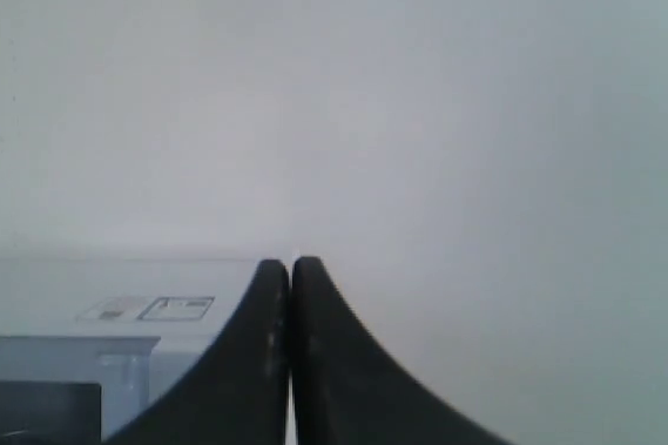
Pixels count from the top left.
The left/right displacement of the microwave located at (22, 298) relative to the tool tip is 8.6 in to the left.
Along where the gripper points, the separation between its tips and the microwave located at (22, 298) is 12.3 in.
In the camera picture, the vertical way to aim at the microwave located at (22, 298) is down.
